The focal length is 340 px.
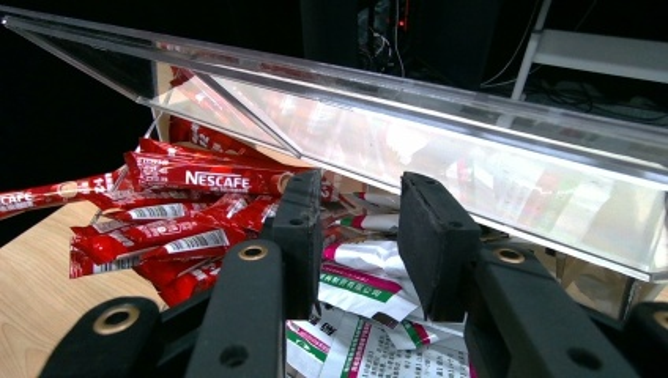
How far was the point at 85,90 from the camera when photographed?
93.8 centimetres

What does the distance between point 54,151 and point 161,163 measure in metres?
0.970

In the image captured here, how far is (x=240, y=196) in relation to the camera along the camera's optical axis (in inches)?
8.03

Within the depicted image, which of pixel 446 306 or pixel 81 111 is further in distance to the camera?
pixel 81 111

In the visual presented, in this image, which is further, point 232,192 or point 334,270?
point 232,192

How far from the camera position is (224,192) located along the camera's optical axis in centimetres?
20.9

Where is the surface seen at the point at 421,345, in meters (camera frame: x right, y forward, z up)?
(0.038, 0.146, -0.067)

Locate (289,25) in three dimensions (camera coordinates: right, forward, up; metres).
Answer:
(-0.195, 1.499, 0.715)

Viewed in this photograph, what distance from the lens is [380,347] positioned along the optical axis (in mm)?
150

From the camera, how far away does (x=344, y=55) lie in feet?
5.133

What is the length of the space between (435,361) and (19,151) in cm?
110.6

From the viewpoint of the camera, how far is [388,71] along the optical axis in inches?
72.66

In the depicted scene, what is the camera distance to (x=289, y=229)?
7.3 centimetres

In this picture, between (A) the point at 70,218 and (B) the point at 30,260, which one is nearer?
(B) the point at 30,260

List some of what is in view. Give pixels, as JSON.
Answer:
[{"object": "lifted lid", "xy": [410, 126]}]

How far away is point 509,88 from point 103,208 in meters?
1.948

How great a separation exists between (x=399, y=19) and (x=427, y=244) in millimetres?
1954

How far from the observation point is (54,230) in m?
0.497
